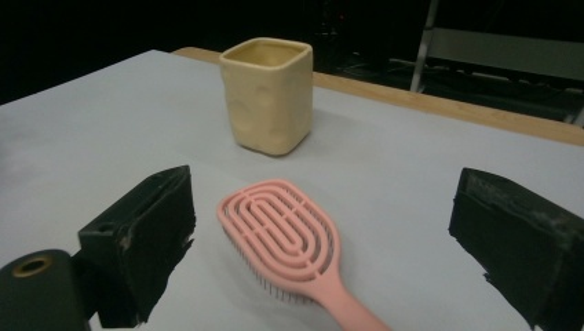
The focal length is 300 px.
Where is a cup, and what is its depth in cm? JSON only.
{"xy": [267, 93], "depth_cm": 29.7}
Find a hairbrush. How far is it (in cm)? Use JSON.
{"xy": [285, 239], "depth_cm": 22.7}
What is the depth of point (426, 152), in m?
0.35
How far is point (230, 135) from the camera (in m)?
0.39
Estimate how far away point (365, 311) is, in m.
0.19
